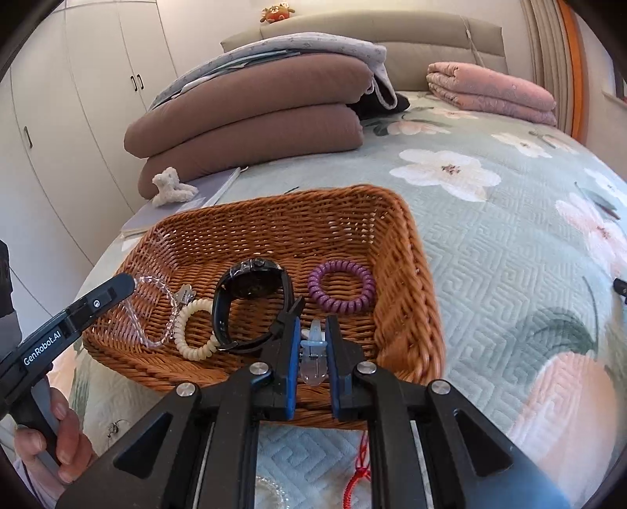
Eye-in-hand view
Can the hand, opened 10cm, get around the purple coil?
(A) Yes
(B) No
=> A
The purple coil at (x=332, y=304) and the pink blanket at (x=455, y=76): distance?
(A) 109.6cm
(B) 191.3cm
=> A
